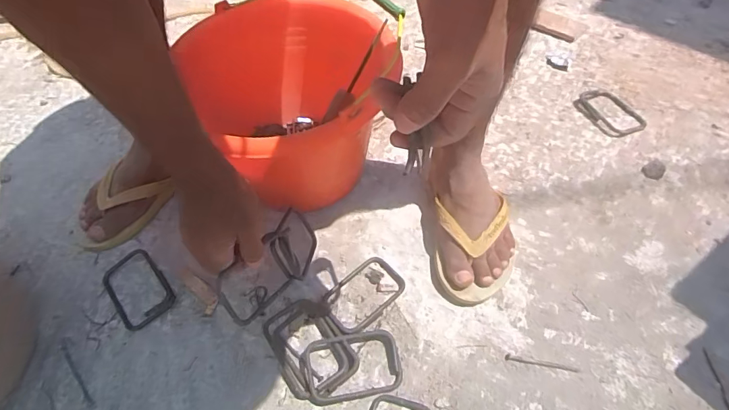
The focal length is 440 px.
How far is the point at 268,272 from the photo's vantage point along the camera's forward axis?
0.575 metres

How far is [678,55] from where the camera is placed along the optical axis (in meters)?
0.803

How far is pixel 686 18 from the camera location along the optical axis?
87.8 centimetres

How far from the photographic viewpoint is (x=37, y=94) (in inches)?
32.28

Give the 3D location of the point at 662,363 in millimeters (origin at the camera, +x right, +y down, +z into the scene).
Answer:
(328, 174, 481)

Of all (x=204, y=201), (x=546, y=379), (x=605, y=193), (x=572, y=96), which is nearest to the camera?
(x=204, y=201)

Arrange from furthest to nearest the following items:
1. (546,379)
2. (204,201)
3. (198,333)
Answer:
(198,333) > (546,379) > (204,201)

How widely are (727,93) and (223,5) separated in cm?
81.4

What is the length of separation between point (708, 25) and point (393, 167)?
71.8 cm

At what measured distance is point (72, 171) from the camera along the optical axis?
694 millimetres

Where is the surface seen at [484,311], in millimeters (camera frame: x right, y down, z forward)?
(146, 129, 531)

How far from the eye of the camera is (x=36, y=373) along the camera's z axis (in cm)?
51.0

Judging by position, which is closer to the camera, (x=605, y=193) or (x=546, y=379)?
(x=546, y=379)

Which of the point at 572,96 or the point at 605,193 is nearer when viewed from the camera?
the point at 605,193

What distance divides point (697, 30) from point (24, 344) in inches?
47.57

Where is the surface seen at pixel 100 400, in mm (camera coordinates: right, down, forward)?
(-295, 218, 487)

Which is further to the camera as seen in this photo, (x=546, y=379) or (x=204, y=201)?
(x=546, y=379)

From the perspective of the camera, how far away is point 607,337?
504 millimetres

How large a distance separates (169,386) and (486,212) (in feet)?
1.404

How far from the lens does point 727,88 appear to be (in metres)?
0.740

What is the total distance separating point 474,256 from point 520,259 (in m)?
0.080

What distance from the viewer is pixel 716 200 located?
23.81 inches

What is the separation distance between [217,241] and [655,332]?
49.5 cm
